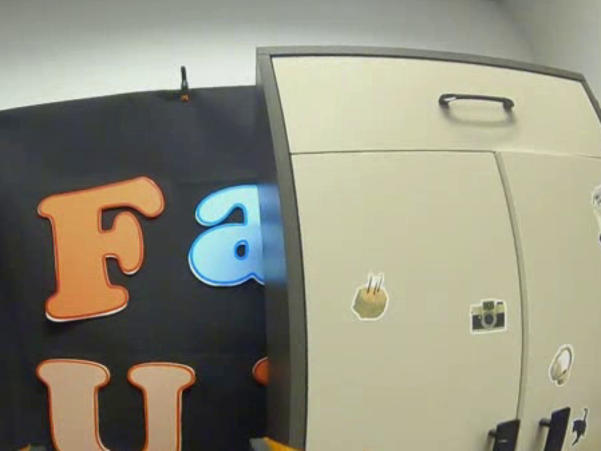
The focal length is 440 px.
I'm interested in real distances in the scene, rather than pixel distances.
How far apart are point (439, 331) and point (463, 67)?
0.46 m

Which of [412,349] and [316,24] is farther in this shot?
[316,24]

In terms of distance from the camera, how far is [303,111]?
1.804 ft

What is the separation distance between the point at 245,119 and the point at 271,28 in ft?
2.81

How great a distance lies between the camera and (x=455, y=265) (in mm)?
505

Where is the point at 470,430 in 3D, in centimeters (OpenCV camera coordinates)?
(23.5, 26.6, 44.7)

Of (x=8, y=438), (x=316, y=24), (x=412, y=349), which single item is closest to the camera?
(x=412, y=349)

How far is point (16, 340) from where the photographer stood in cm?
75.9

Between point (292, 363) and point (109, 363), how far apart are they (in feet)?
1.80

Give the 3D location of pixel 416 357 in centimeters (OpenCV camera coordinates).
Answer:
(14.4, 16.3, 46.2)

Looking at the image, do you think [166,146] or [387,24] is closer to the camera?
[166,146]

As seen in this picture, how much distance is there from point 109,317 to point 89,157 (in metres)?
0.47

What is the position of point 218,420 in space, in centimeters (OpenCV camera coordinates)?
(-14.7, 47.3, 81.9)

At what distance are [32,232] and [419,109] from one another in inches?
33.63

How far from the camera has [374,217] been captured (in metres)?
0.50

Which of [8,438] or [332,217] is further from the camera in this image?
[8,438]

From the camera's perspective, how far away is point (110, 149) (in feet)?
3.21

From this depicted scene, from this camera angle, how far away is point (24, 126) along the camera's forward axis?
965mm

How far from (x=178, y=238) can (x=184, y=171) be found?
193 millimetres

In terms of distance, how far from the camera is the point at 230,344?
0.86 m

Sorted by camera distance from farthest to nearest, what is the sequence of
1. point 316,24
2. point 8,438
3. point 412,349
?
point 316,24 → point 8,438 → point 412,349

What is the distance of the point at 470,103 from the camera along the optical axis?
0.59m

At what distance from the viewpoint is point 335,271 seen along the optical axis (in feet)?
1.56
